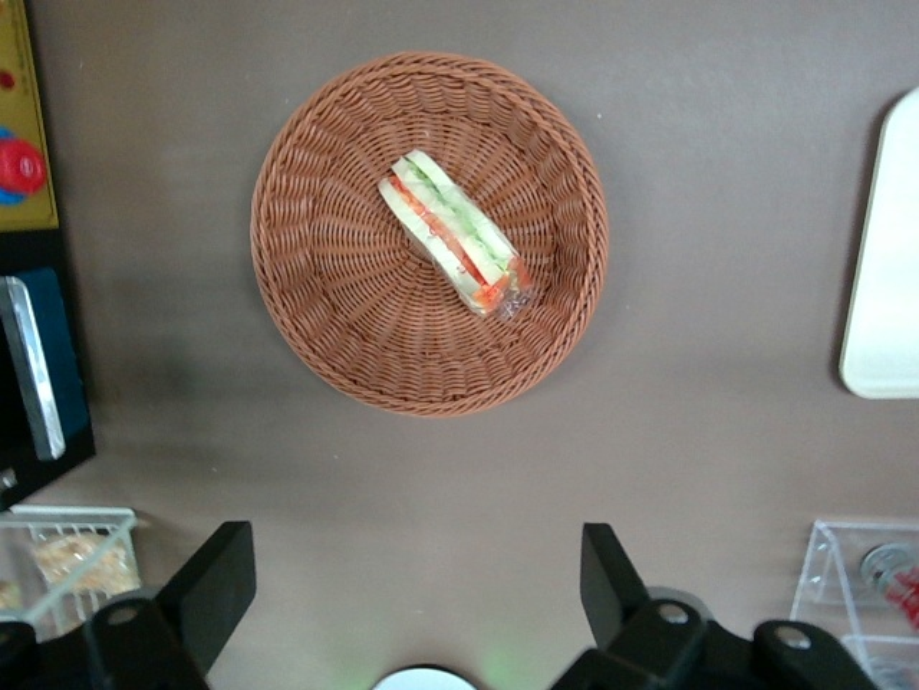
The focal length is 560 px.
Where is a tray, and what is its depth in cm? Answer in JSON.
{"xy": [882, 258], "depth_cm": 47.9}
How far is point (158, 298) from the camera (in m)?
0.538
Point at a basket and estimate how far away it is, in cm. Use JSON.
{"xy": [315, 301], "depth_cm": 50.6}
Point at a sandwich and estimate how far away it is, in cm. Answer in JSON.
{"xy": [453, 237], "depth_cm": 40.4}
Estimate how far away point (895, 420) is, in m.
0.531
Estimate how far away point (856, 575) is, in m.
0.585
